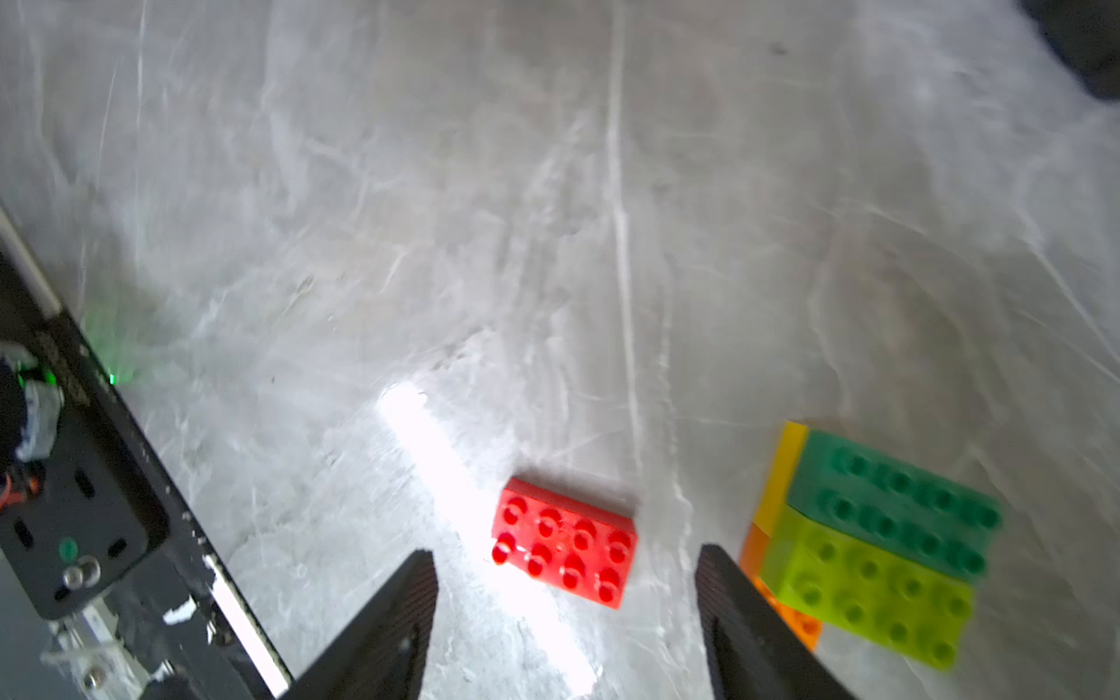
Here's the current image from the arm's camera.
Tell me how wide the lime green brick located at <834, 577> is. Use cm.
3.1 centimeters

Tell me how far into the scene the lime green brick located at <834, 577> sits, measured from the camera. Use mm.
148 millimeters

